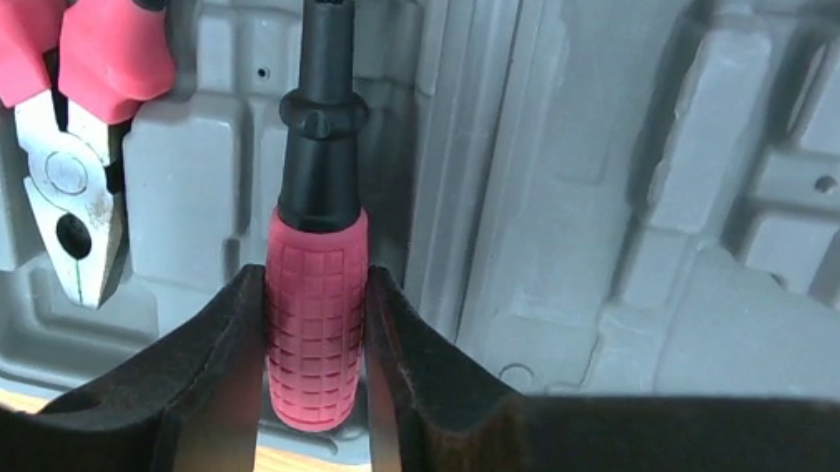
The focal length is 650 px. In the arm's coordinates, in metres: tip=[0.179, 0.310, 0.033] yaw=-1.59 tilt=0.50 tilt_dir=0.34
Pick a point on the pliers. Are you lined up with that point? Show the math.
Pliers: pixel (74, 70)
Where the gripper would land: (316, 284)
Error right in the picture ~ -0.049 m
Error up in the picture ~ 0.048 m
Picture right, in the arm's axes = (cos(yaw), sin(yaw)) = (cos(-1.59), sin(-1.59)) = (-0.019, -1.000)
Picture up, in the arm's axes = (-sin(yaw), cos(yaw)) = (1.000, -0.019)
Move = error right * picture right + error up * picture up = -0.049 * (-0.019, -1.000) + 0.048 * (1.000, -0.019) = (0.049, 0.048) m
Goal = tip + move = (0.179, 0.310) + (0.049, 0.048) = (0.228, 0.358) m
Length of the move = sqrt(0.049**2 + 0.048**2) = 0.069 m
Lined up (within 0.02 m)? 0.069 >= 0.02, so no
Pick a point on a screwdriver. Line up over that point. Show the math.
Screwdriver: pixel (318, 241)
Where the gripper would land: (316, 284)
Error right in the picture ~ 0.005 m
Error up in the picture ~ 0.020 m
Picture right, in the arm's axes = (cos(yaw), sin(yaw)) = (cos(-1.59), sin(-1.59)) = (-0.019, -1.000)
Picture up, in the arm's axes = (-sin(yaw), cos(yaw)) = (1.000, -0.019)
Move = error right * picture right + error up * picture up = 0.005 * (-0.019, -1.000) + 0.020 * (1.000, -0.019) = (0.020, -0.005) m
Goal = tip + move = (0.179, 0.310) + (0.020, -0.005) = (0.199, 0.305) m
Length of the move = sqrt(0.020**2 + (-0.005)**2) = 0.021 m
Lined up to begin with (within 0.02 m)? 0.021 >= 0.02, so no
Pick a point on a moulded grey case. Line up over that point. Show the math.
Moulded grey case: pixel (621, 29)
Where the gripper would land: (316, 284)
Error right in the picture ~ 0.060 m
Error up in the picture ~ 0.057 m
Picture right, in the arm's axes = (cos(yaw), sin(yaw)) = (cos(-1.59), sin(-1.59)) = (-0.019, -1.000)
Picture up, in the arm's axes = (-sin(yaw), cos(yaw)) = (1.000, -0.019)
Move = error right * picture right + error up * picture up = 0.060 * (-0.019, -1.000) + 0.057 * (1.000, -0.019) = (0.056, -0.061) m
Goal = tip + move = (0.179, 0.310) + (0.056, -0.061) = (0.235, 0.249) m
Length of the move = sqrt(0.056**2 + (-0.061)**2) = 0.083 m
Lined up to begin with (within 0.02 m)? 0.083 >= 0.02, so no
